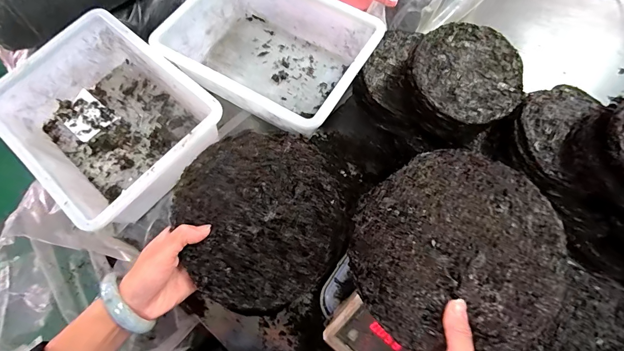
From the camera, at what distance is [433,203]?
1.186 feet

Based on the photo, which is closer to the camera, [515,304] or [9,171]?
[515,304]

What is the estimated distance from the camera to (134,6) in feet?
3.669

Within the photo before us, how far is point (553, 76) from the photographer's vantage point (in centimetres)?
96.5

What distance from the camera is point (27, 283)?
99.5 cm

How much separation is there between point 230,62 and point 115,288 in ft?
1.757

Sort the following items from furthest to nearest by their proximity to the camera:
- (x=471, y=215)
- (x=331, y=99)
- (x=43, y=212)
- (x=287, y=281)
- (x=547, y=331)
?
(x=43, y=212) > (x=331, y=99) > (x=547, y=331) > (x=287, y=281) > (x=471, y=215)

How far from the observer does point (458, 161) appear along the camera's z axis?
14.36 inches

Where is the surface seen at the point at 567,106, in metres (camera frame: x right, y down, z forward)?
(0.482, -0.129, 0.632)

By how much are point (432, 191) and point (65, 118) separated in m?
0.729

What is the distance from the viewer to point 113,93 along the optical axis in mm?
700

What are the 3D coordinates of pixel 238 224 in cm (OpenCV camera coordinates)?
(-8.5, 5.7, 38.7)

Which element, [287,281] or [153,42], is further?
[153,42]

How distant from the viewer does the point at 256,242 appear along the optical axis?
0.389m

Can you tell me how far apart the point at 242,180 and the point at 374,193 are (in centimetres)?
15.8

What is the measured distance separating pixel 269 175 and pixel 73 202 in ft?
1.124

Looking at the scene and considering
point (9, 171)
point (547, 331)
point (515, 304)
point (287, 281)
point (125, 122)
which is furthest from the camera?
point (9, 171)

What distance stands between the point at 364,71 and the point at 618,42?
936 millimetres

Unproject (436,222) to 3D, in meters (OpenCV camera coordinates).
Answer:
(0.131, 0.050, 0.354)

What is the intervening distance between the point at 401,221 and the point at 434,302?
8.8cm

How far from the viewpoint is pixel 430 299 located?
335 millimetres

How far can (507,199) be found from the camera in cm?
32.8

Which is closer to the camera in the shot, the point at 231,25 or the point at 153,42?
the point at 153,42
